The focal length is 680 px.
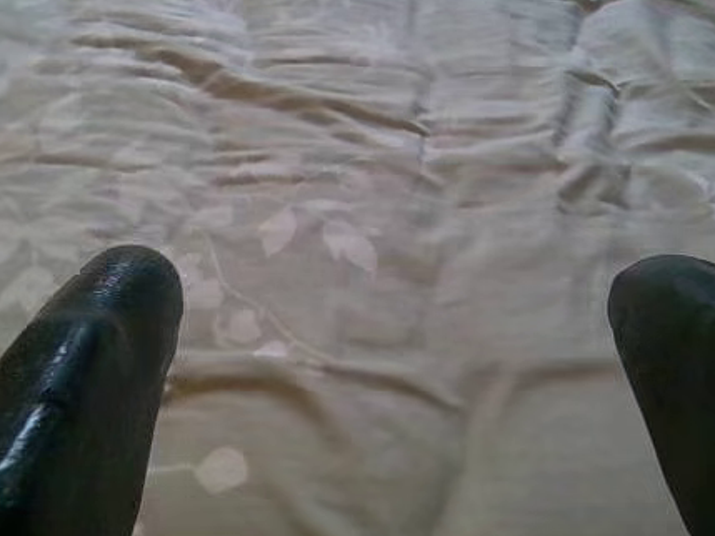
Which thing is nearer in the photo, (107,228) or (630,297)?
(630,297)

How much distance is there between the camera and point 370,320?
34.7 cm

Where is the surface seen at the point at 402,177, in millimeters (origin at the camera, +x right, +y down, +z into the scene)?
(28, -57, 419)

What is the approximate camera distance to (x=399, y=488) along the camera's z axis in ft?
0.96

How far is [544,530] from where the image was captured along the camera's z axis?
11.50 inches

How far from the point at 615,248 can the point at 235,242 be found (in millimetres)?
220

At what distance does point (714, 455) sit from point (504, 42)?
1.650ft

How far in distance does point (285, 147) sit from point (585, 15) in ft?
1.03

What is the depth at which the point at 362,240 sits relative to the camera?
1.250 feet

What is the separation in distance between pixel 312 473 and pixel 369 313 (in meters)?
0.09

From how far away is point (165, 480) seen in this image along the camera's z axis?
0.936ft

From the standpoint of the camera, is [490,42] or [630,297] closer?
[630,297]

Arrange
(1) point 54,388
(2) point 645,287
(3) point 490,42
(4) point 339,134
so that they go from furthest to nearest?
(3) point 490,42
(4) point 339,134
(2) point 645,287
(1) point 54,388

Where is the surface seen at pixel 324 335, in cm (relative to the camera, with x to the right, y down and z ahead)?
(-1.7, 3.3, 33.7)

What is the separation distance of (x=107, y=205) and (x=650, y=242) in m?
0.32

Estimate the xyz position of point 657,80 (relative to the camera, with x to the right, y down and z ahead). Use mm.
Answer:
(232, -145, 518)

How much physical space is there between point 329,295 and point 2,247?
173 millimetres

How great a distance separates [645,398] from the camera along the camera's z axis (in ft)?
0.31

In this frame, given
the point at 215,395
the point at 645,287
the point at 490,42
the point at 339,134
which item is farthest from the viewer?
the point at 490,42

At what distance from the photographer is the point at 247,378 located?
1.042 ft

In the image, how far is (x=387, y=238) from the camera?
15.12 inches

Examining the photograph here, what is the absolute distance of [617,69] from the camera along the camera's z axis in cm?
52.4

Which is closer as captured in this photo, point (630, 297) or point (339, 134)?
point (630, 297)
